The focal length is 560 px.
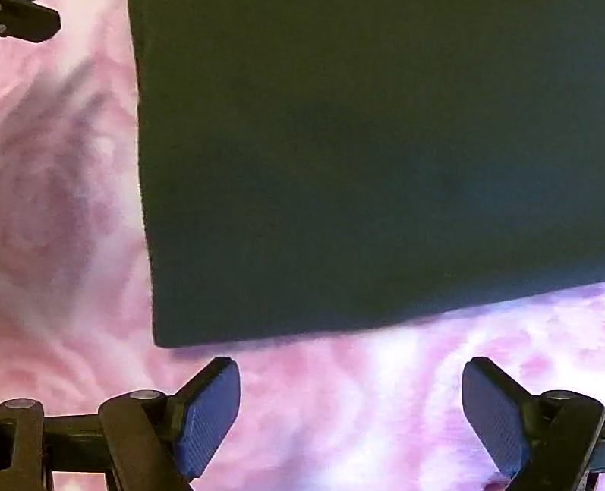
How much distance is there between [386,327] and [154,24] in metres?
0.195

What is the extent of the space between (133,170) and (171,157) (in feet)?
0.071

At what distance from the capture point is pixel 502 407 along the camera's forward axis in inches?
3.84

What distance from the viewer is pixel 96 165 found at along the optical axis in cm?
27.1

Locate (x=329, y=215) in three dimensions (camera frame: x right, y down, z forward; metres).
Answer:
(0.012, -0.013, 0.251)

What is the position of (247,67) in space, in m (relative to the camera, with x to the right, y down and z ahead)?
(-0.028, -0.087, 0.269)

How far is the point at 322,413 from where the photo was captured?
0.768ft

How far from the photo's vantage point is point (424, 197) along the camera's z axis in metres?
0.249

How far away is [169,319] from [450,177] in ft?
0.462

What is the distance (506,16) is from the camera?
0.856 ft

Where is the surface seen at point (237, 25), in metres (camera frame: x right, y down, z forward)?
(-0.034, -0.112, 0.274)

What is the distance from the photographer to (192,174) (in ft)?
0.852

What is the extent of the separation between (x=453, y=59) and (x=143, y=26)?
0.534ft

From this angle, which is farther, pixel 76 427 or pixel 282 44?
pixel 282 44

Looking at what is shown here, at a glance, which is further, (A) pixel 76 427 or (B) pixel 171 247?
(B) pixel 171 247

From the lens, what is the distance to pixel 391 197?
25.1 cm

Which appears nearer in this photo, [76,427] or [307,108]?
[76,427]

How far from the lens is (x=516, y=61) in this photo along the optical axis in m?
0.257

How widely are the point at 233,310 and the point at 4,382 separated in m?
0.129

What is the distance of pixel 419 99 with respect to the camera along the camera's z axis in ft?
0.853

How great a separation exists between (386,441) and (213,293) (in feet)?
0.320
